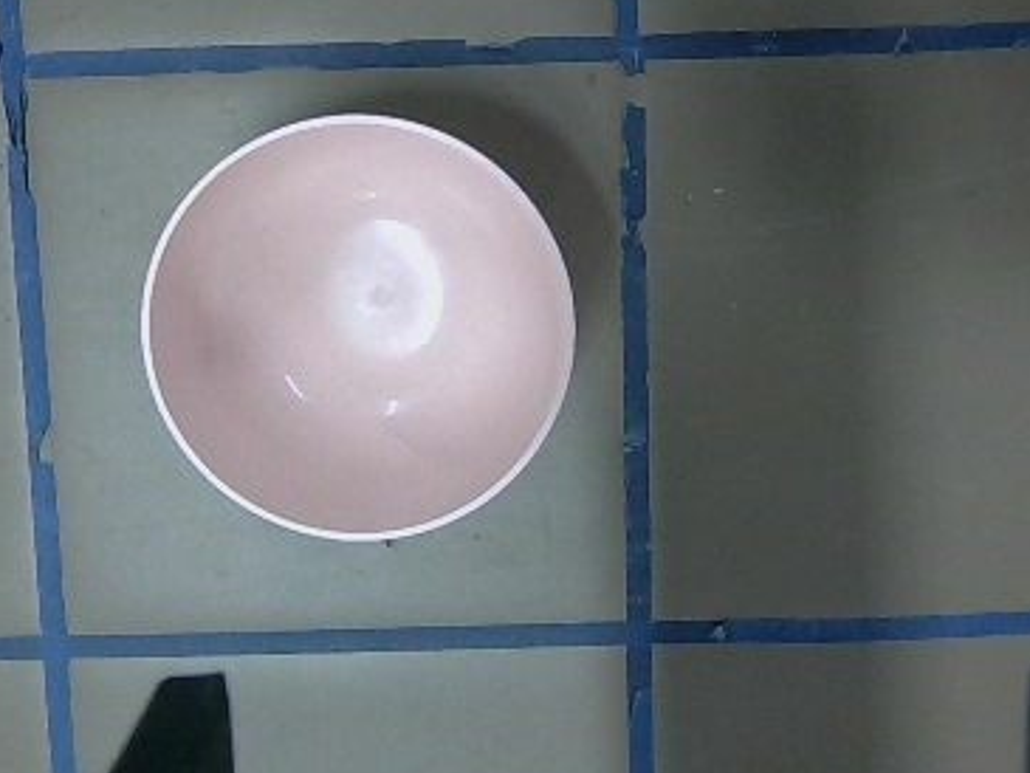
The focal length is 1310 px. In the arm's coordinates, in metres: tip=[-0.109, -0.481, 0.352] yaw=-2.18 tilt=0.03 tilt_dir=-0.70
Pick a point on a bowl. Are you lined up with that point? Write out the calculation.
Bowl: at (356, 303)
Spot straight below the gripper: (557, 320)
Gap right in the image ~ -0.078 m
Gap up in the image ~ 0.004 m
Image right, in the arm's axes = (cos(yaw), sin(yaw)) = (cos(-2.18), sin(-2.18)) = (-0.572, -0.820)
Image up, in the arm's axes = (-sin(yaw), cos(yaw)) = (0.820, -0.572)
Move = gap right * image right + gap up * image up = -0.078 * (-0.572, -0.820) + 0.004 * (0.820, -0.572) = (0.048, 0.062) m
Target = tip + move = (-0.109, -0.481) + (0.048, 0.062) = (-0.061, -0.419) m
Length of the move = sqrt(0.048**2 + 0.062**2) = 0.078 m
Lined up (within 0.02 m)? 0.078 >= 0.02, so no
